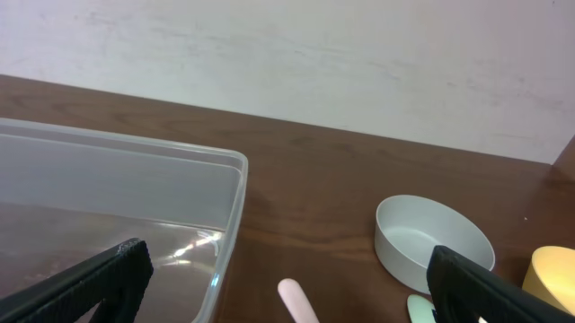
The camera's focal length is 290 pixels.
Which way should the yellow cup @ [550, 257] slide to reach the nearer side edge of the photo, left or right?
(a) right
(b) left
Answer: (a)
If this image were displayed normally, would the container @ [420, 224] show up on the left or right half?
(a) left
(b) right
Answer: (b)
